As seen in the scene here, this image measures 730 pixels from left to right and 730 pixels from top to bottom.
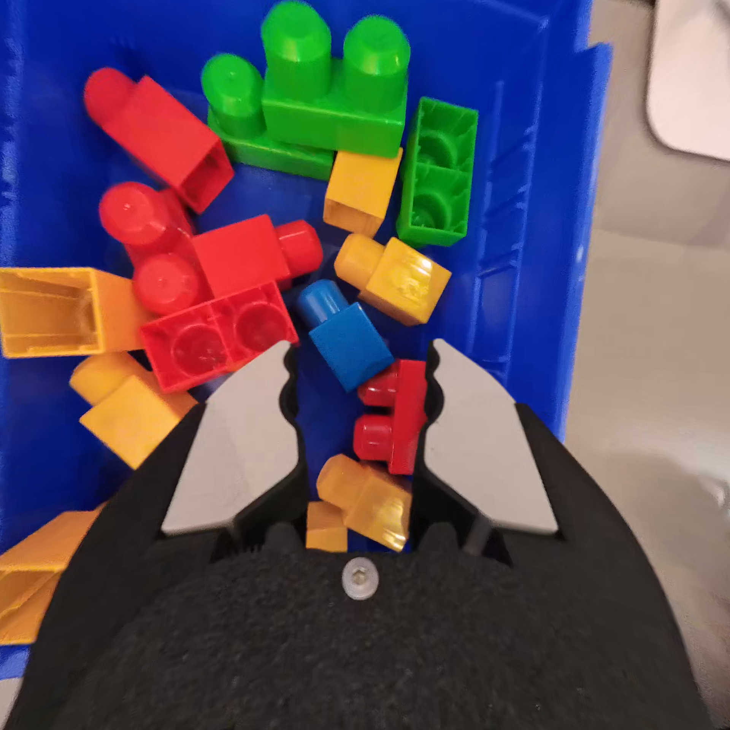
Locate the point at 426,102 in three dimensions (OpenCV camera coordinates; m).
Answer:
(0.030, -0.129, 0.151)

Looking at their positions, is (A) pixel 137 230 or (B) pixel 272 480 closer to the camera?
(B) pixel 272 480

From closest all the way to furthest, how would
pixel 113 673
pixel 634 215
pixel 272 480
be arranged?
pixel 113 673 < pixel 272 480 < pixel 634 215

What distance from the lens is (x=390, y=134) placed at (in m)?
0.140

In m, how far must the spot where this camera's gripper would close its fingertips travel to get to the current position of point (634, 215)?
0.237

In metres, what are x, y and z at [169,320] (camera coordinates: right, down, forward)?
(-0.089, -0.020, 0.139)

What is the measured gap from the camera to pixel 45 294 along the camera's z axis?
0.404 ft

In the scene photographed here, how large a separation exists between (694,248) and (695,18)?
0.158 meters

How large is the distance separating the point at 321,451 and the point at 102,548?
13.9cm

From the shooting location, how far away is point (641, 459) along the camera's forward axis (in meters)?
0.240

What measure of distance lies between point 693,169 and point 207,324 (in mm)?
359

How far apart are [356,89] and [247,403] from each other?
13.5cm

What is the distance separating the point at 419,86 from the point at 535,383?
0.508 ft

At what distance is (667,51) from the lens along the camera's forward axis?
0.215 metres

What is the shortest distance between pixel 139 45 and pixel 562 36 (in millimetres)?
182

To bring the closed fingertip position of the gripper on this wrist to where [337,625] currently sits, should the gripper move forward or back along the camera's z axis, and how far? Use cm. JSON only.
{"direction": "back", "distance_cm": 9.9}

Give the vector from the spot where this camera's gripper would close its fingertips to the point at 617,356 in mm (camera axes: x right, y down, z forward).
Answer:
(190, 3, 87)

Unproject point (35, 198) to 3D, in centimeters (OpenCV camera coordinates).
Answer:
(-13.3, -6.7, 12.3)

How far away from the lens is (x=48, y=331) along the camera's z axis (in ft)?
0.411

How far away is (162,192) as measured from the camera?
14.7 centimetres

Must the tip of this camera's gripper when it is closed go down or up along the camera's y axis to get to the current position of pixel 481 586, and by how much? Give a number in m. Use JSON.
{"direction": "down", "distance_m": 0.044}

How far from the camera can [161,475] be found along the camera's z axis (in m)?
0.069

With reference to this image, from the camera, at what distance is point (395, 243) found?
0.523 ft

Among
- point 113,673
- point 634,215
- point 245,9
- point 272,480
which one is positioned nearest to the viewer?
point 113,673

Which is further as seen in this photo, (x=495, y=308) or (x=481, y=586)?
(x=495, y=308)

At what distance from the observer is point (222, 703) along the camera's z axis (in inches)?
1.48
